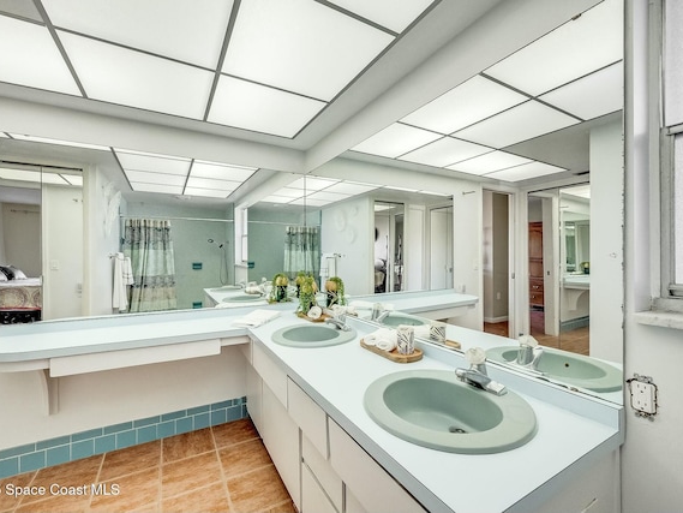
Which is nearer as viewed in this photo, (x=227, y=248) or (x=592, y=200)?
(x=592, y=200)

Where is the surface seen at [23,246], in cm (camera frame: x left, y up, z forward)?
(201, 6, 188)

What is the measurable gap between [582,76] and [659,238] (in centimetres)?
67

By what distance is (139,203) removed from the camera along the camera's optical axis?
2301mm

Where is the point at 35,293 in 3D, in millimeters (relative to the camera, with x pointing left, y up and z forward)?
(1967, -240, 1903)

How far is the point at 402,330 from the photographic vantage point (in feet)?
4.66

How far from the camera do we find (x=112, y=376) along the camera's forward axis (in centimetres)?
213

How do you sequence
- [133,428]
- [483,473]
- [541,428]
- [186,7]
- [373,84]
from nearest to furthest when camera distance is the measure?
[483,473]
[541,428]
[186,7]
[373,84]
[133,428]

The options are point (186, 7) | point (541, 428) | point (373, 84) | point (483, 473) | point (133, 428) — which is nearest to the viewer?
point (483, 473)

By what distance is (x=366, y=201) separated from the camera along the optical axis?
2209mm

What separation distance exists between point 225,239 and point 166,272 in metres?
0.52

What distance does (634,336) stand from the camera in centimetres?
83

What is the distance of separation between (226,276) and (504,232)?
2.19m

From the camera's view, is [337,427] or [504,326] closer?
[337,427]

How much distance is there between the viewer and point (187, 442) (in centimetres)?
220

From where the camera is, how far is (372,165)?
2.23m

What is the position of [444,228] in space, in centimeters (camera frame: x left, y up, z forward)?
(-58, 16, 167)

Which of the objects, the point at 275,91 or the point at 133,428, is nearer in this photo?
the point at 275,91

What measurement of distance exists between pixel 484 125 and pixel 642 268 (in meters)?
1.01

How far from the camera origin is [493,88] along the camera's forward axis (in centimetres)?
134

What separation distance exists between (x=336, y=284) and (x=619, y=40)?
190 centimetres

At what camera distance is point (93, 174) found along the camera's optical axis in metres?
2.10

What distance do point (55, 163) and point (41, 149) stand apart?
0.34ft
